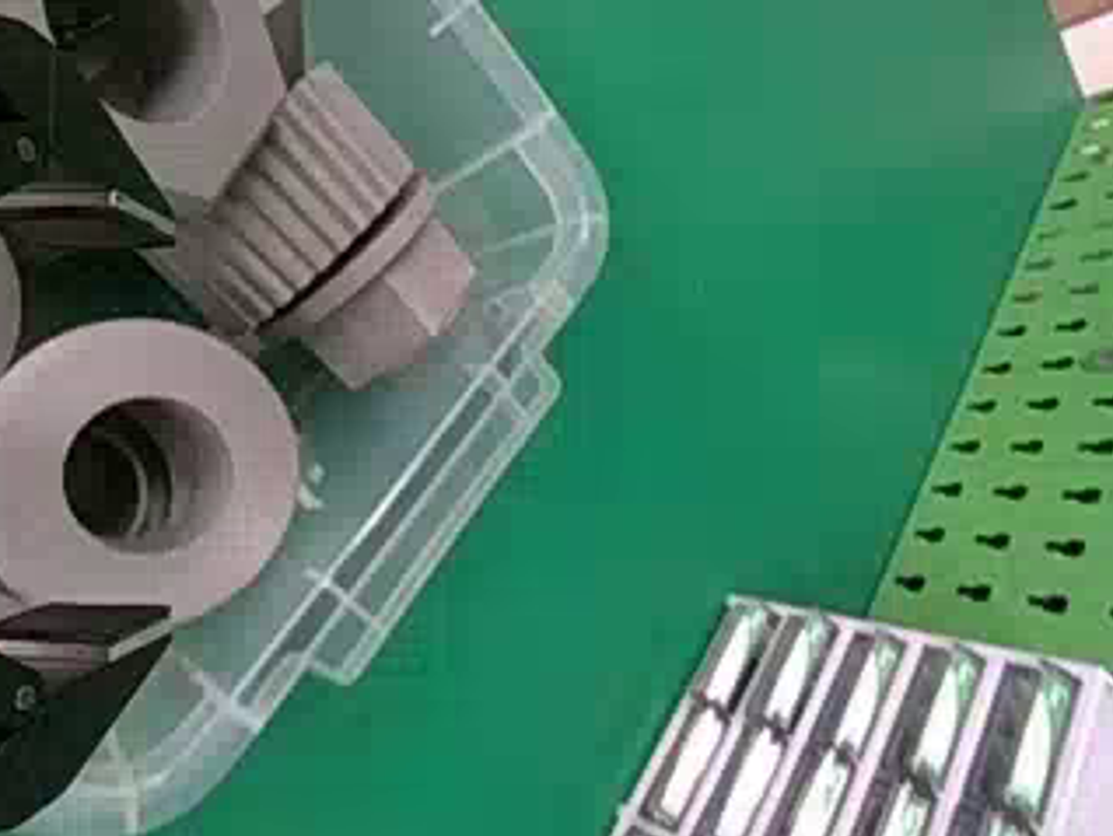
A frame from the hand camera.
The width across the hexagonal nut at x=369, y=341 works out to 3.2 cm.
At full length, the hexagonal nut at x=369, y=341 measures close to 7.5 cm.
